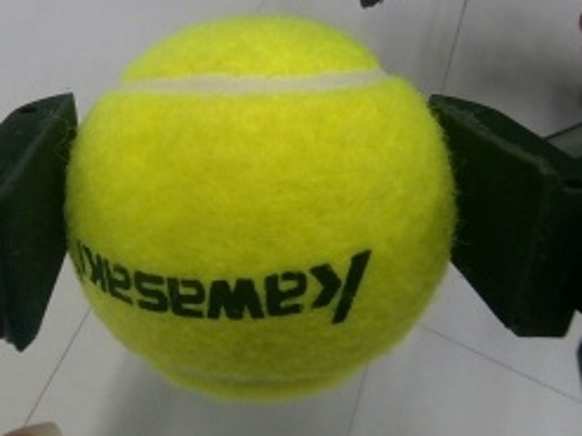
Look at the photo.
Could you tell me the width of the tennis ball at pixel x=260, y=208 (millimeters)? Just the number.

62

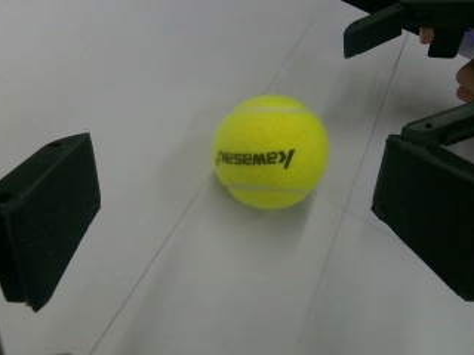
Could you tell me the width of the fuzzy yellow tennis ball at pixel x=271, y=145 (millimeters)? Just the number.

62

